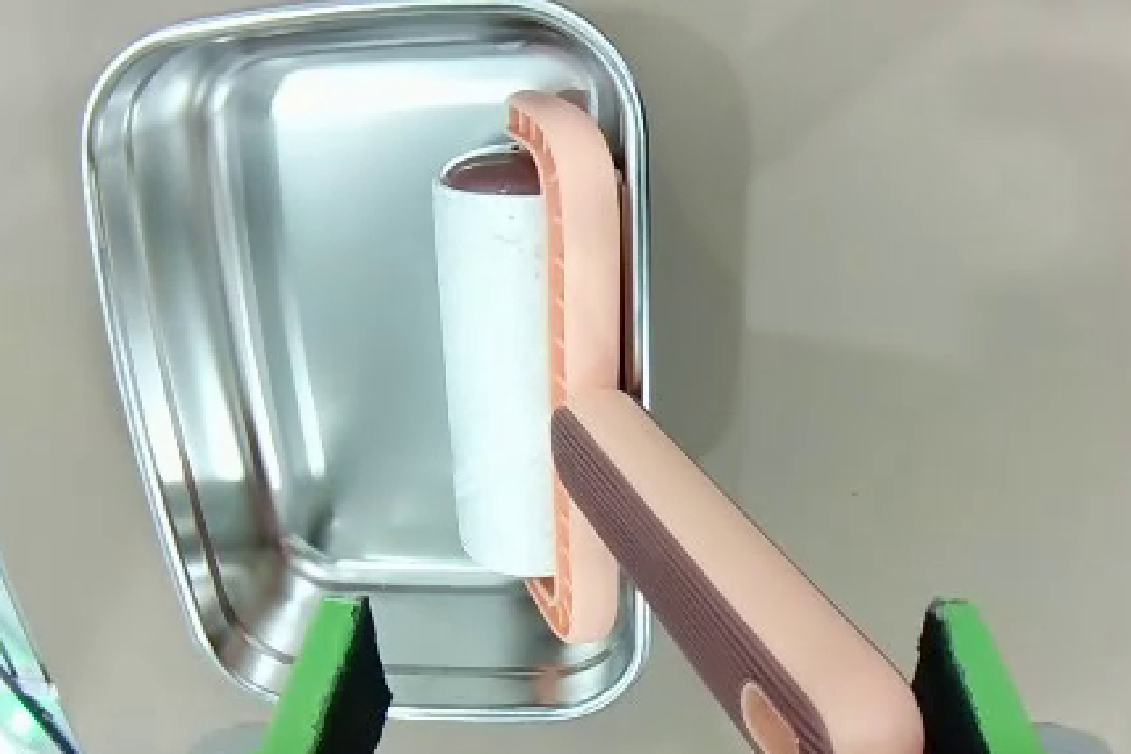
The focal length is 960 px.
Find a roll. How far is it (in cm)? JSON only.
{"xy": [489, 204], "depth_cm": 19.9}
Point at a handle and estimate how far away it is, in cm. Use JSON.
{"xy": [805, 686], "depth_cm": 12.4}
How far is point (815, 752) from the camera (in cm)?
12.2
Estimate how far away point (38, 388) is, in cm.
26.5
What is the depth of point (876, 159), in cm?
24.4
